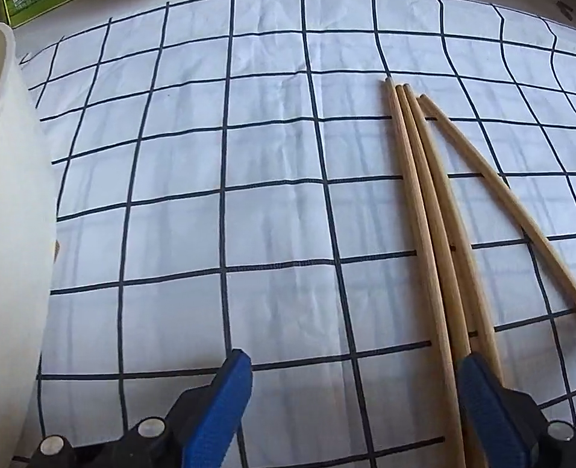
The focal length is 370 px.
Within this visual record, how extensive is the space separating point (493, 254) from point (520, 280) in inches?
0.71

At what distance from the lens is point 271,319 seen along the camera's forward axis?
0.454 ft

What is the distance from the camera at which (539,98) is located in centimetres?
19.8

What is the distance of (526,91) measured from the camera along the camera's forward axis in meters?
0.199

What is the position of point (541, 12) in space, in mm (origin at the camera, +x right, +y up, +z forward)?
(252, 246, 270)

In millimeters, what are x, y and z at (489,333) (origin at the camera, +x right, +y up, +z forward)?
(79, -39, 127)

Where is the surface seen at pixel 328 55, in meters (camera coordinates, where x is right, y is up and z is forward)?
(0.021, 0.110, 0.207)

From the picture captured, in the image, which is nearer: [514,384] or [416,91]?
[514,384]

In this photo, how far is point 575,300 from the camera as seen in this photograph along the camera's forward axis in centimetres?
13.5

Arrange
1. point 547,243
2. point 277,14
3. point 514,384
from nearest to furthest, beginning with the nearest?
point 514,384
point 547,243
point 277,14

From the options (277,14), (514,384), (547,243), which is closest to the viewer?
(514,384)

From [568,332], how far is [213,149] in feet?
0.629

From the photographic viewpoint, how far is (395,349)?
5.21 inches

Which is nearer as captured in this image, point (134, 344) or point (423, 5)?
point (134, 344)

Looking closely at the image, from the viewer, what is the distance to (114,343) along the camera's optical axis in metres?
0.136

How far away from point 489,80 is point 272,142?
0.152 metres

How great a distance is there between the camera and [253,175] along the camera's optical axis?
0.554ft

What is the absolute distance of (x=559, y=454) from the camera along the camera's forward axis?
52mm

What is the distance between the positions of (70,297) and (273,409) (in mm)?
104

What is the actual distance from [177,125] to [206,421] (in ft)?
0.494

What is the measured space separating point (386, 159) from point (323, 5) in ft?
0.415

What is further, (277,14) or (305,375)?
(277,14)

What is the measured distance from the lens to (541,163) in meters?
0.172
